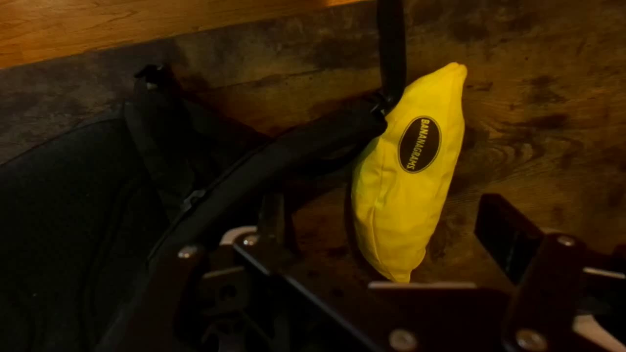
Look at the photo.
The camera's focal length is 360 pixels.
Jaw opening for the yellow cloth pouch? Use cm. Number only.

7.9

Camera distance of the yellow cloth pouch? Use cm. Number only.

30.0

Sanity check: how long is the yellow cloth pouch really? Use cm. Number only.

18.1

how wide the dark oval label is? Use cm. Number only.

3.4

